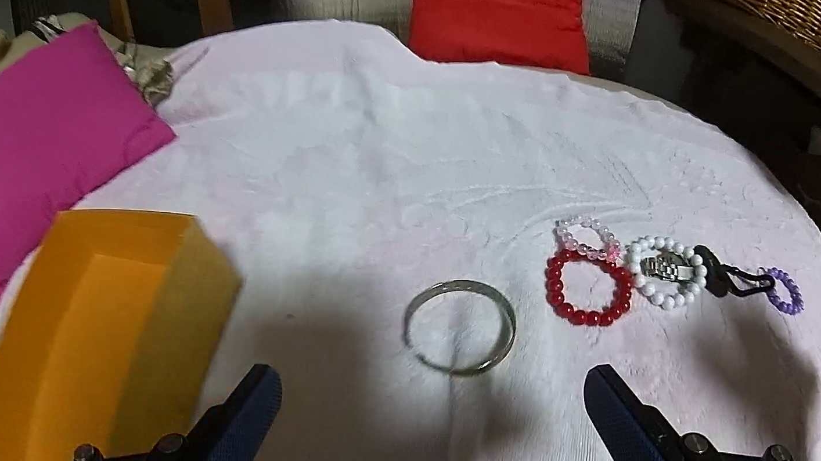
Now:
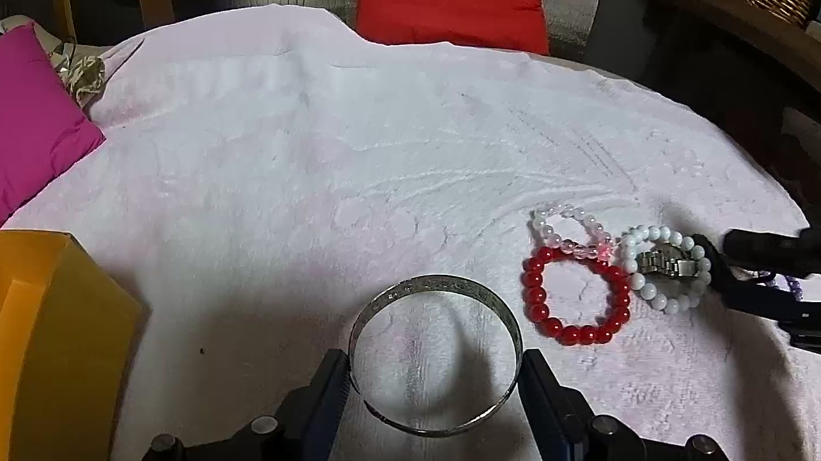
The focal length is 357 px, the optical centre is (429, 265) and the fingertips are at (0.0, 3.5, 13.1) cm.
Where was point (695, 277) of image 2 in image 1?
[691, 280]
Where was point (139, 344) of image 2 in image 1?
[234, 307]
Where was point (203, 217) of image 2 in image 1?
[288, 212]
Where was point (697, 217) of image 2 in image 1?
[705, 231]
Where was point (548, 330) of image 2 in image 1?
[562, 312]
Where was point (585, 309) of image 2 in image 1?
[594, 299]
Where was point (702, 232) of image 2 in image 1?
[706, 244]
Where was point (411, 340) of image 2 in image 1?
[458, 313]
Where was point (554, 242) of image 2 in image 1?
[572, 245]
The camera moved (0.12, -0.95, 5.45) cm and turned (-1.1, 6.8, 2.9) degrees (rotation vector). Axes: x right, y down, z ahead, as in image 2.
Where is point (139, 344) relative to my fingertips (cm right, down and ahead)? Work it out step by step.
Match in image 1: (234, 307)
Lens distortion: too large to triangulate
Estimated depth ≈ 14.0 cm
Right of the camera ≈ -15.5 cm
Down from the camera ≈ 4.2 cm
From the fingertips = (right, down, depth) − fingertips = (-15.5, 4.2, 14.0) − (0.0, 3.5, 13.1) = (-15.5, 0.7, 0.9) cm
If I closed now, would that point be between the fingertips? no
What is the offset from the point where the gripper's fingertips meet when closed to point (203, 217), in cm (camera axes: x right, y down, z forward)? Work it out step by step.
Match in image 1: (288, 212)
Lens distortion: too large to triangulate
Estimated depth ≈ 19.9 cm
Right of the camera ≈ -14.9 cm
Down from the camera ≈ -3.1 cm
From the fingertips = (right, down, depth) − fingertips = (-14.9, -3.1, 19.9) − (0.0, 3.5, 13.1) = (-14.9, -6.6, 6.8) cm
If I closed now, would that point be between the fingertips? no
